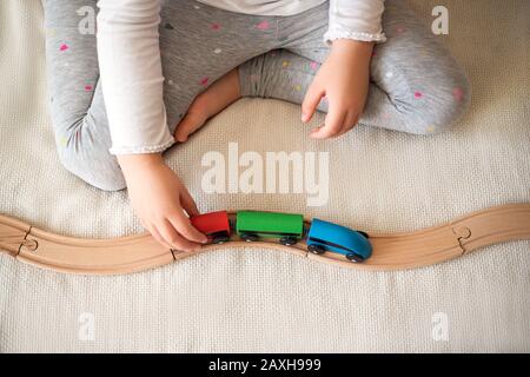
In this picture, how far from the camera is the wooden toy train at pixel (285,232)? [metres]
roughly 1.005 metres

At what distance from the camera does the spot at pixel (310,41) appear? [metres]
roughly 1.078 metres

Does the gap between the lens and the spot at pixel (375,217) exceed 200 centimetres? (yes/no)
no

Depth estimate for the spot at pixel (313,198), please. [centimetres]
roughly 106.2 centimetres

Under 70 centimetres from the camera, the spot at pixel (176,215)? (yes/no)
no

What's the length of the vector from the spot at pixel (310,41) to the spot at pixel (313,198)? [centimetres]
roughly 20.1 centimetres

